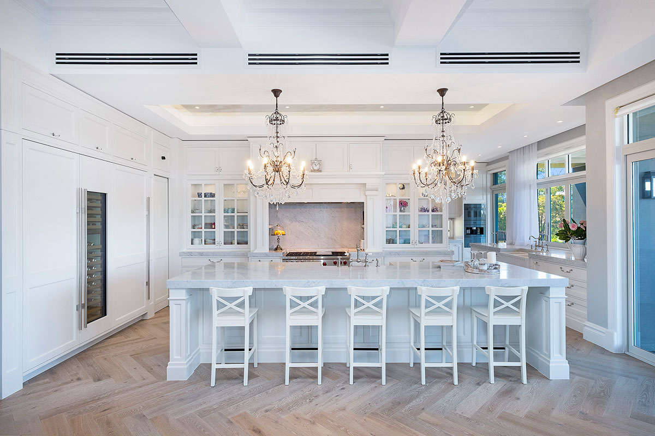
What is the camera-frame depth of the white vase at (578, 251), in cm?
448.0
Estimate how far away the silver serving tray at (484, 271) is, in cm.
334.2
